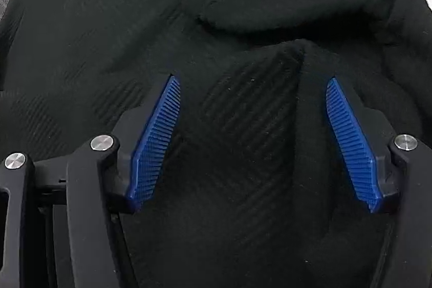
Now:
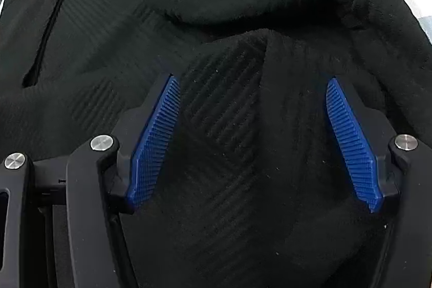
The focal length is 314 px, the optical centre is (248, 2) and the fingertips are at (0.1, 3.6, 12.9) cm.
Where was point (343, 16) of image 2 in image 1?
[376, 31]
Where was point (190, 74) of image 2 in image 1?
[224, 82]
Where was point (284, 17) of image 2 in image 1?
[321, 29]
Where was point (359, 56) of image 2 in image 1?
[389, 71]
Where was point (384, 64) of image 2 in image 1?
[414, 80]
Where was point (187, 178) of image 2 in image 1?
[213, 182]
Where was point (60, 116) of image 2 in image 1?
[80, 115]
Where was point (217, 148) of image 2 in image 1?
[247, 154]
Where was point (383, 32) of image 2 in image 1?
[413, 49]
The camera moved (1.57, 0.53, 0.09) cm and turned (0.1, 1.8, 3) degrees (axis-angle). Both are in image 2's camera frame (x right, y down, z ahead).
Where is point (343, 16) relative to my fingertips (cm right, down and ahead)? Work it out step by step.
Match in image 1: (376, 31)
Lens distortion: too large to triangulate
Depth: about 15.8 cm
Right of the camera = (x - centre x) * depth / focal length = (343 - 248) * 15.8 / 314 = 4.8 cm
Down from the camera = (y - centre y) * depth / focal length = (16 - 2) * 15.8 / 314 = 0.7 cm
Offset = (right, down, depth) - fingertips = (4.8, 0.7, 15.8) - (0.1, 3.6, 12.9) = (4.7, -2.9, 2.9) cm
Would the fingertips close on that exact spot? no
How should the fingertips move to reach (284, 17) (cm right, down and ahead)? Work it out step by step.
Match in image 1: (321, 29)
Lens distortion: small
Without the rotation = (321, 29) rotated by (-0.1, -1.8, -3) degrees = (312, 26)
Disparity in x = 312 - 284 = 28 px
Pixels from centre = 312 - 248 = 64 px
Depth = (focal length * move right - pixels from centre * move ahead) / disparity = (314 * 1.57 - 64 * 0.09) / 28 = (492.98 - 5.76) / 28 = 487.22 / 28 = 17.4 cm
Right of the camera = (x - centre x) * depth / focal length = (284 - 248) * 17.4 / 314 = 2.0 cm
Down from the camera = (y - centre y) * depth / focal length = (17 - 2) * 17.4 / 314 = 0.8 cm
Offset = (right, down, depth) - fingertips = (2.0, 0.8, 17.4) - (0.1, 3.6, 12.9) = (1.9, -2.8, 4.5) cm
Would the fingertips close on that exact spot? no
